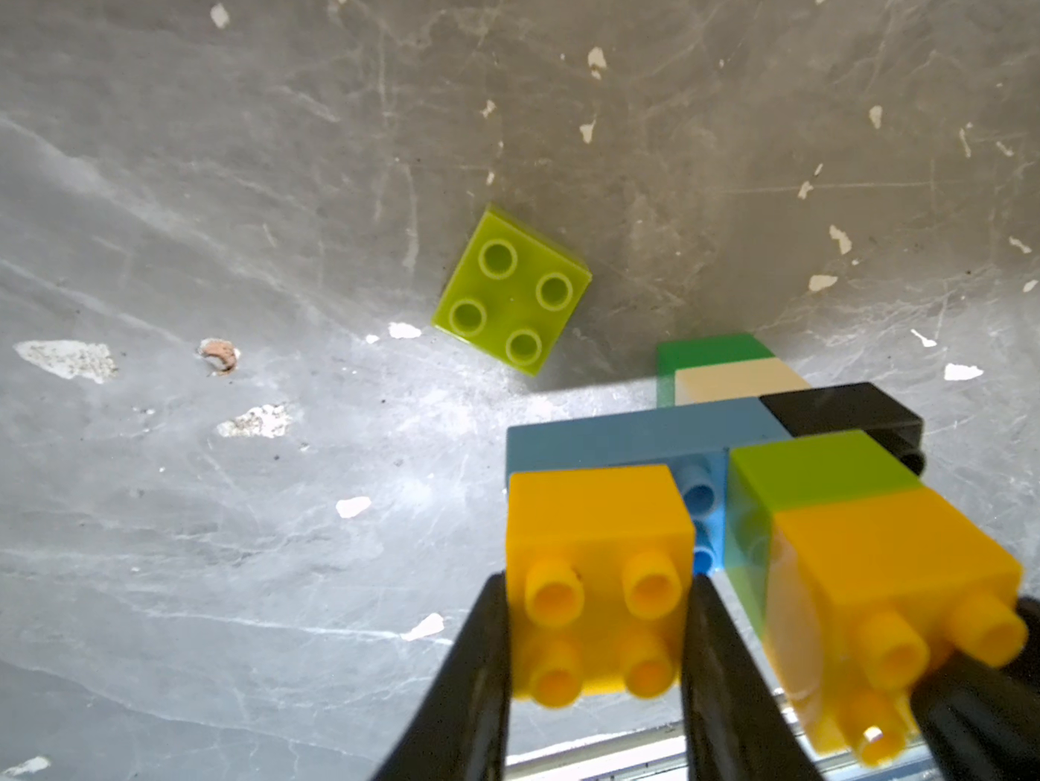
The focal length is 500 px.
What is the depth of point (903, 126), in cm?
15.2
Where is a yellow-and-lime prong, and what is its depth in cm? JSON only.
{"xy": [875, 545], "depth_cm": 8.1}
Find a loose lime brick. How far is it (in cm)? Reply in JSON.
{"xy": [511, 290], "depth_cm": 12.9}
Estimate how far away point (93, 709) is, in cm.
17.1
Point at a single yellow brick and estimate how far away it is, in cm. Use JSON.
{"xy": [595, 506], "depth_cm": 8.9}
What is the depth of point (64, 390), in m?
0.138
